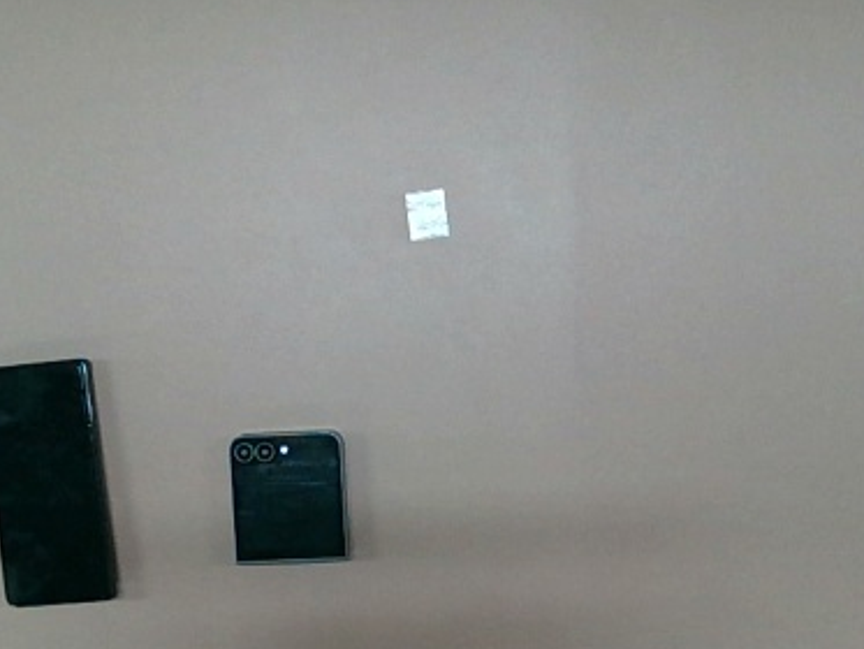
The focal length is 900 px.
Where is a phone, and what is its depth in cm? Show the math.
Position in the image: (42, 425)
Endpoints: (34, 364), (63, 601)
Apparent size = sqrt((63 - 34)**2 + (601 - 364)**2) = 239 px
Real size ~ 15.4 cm
Depth = focal length * real size / apparent size = 900 * 15.4 / 239 = 58.0 cm
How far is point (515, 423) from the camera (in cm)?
57.1
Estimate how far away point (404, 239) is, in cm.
56.3
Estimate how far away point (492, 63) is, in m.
0.55
